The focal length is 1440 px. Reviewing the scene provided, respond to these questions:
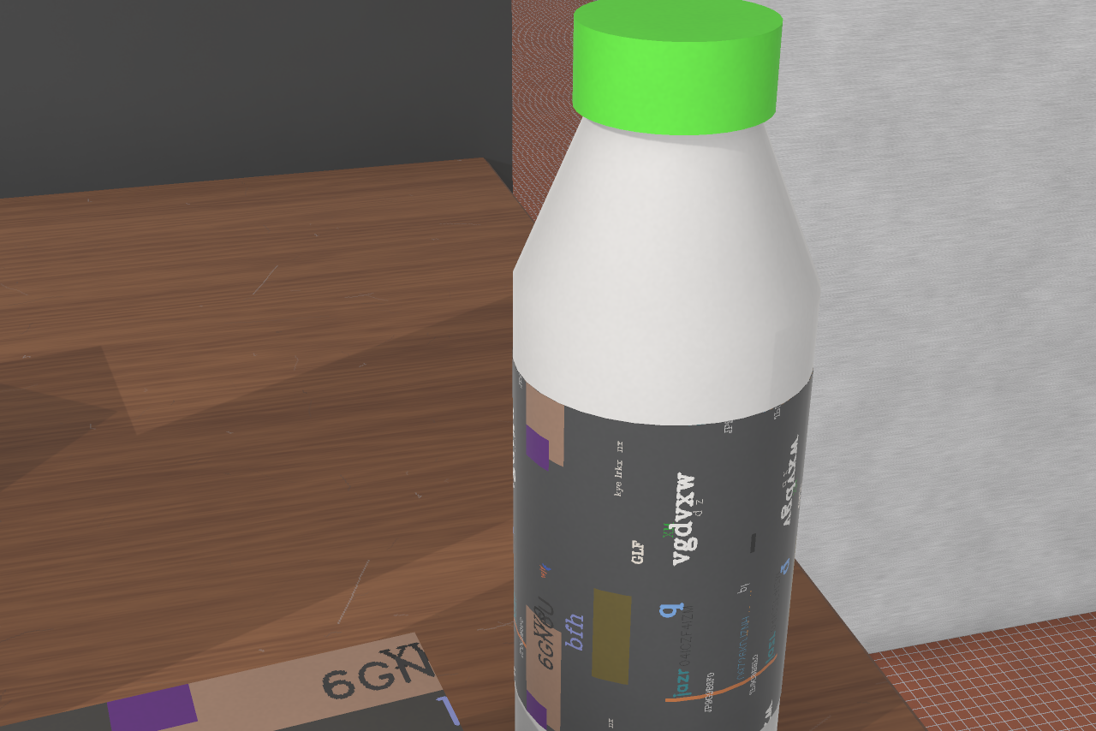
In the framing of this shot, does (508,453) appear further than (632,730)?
Yes

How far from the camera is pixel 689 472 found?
0.213 meters

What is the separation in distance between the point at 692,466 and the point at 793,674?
88 millimetres

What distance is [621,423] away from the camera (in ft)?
0.690

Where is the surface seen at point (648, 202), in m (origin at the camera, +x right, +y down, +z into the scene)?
(0.014, -0.023, 0.202)

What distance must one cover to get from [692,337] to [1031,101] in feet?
3.703

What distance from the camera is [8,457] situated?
1.168 ft

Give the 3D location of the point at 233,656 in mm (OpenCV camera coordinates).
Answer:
(-63, 58, 287)

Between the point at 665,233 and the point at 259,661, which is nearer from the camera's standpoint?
the point at 665,233

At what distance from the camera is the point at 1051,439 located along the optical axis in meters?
1.415

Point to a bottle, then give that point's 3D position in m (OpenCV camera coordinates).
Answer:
[661,383], at (0.016, 0.003, 0.206)

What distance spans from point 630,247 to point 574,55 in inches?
1.16

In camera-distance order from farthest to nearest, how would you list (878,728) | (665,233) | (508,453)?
(508,453)
(878,728)
(665,233)

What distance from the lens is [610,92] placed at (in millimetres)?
200

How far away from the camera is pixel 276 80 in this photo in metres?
0.529

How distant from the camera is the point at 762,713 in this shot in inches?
9.63

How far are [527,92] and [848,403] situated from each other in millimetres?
2121

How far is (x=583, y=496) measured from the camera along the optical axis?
219 millimetres
